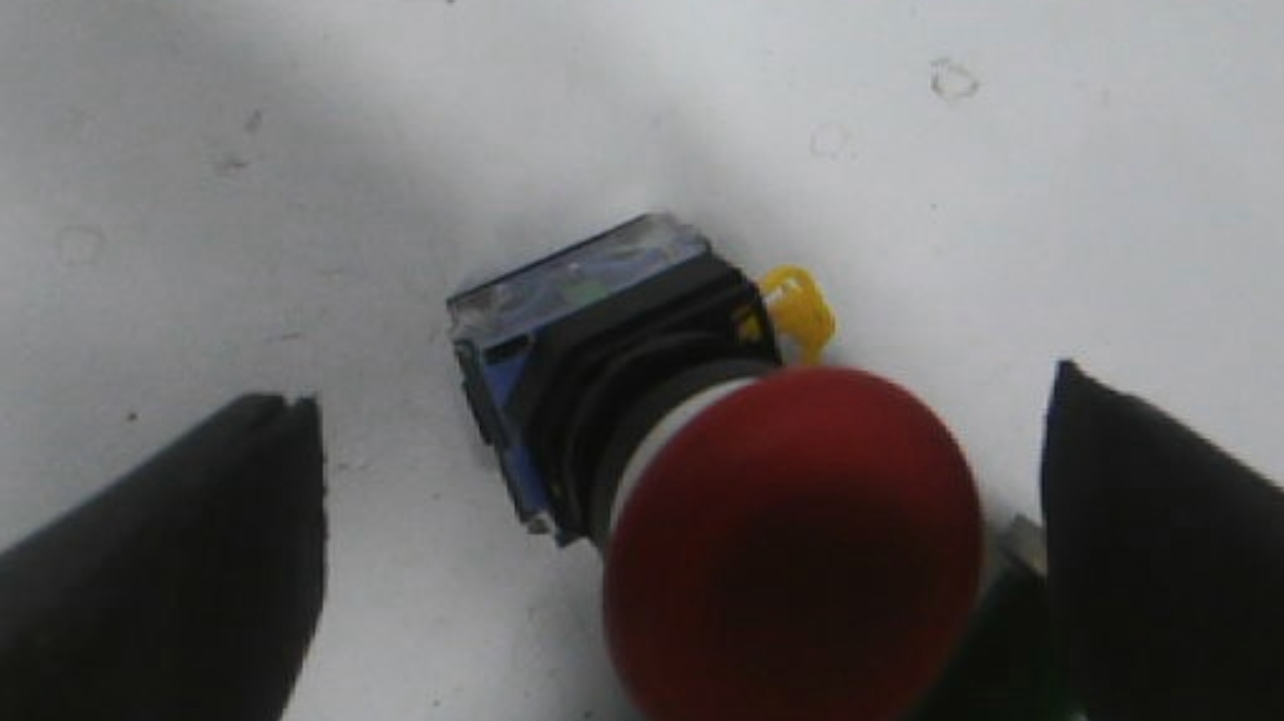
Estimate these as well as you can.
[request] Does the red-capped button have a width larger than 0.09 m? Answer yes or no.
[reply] No
